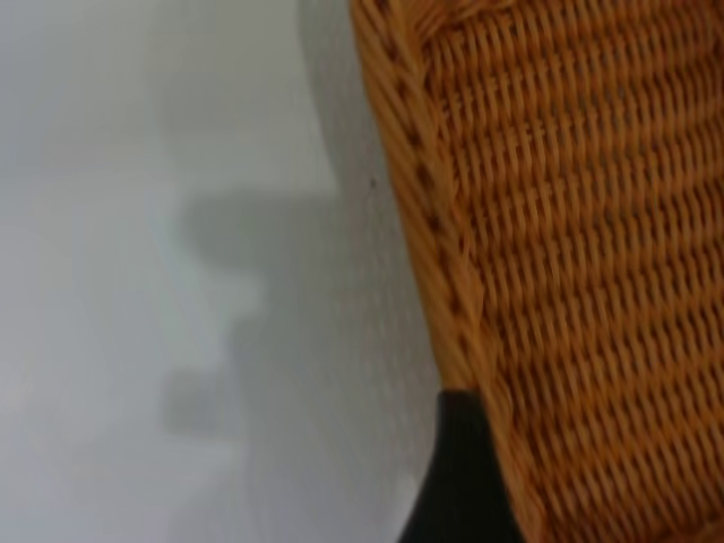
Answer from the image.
**Can you tell how far the spot at x=24, y=499 is from the camera? Answer in centimetres.**
Roughly 28.5 cm

**i need the depth for the spot at x=294, y=189
Answer in centimetres.**
Roughly 29.6 cm

**Estimate, in the real 3D scene, the distance from the spot at x=24, y=499 to the spot at x=384, y=508. Answer in centimetres.**
Roughly 14.7 cm

**Estimate the real-world distance between the spot at x=434, y=506 and the spot at x=40, y=295. Answer in centimetres.**
Roughly 24.6 cm

**How far does the camera sit from the spot at x=384, y=508? Answer in centimetres.**
Roughly 29.5 cm

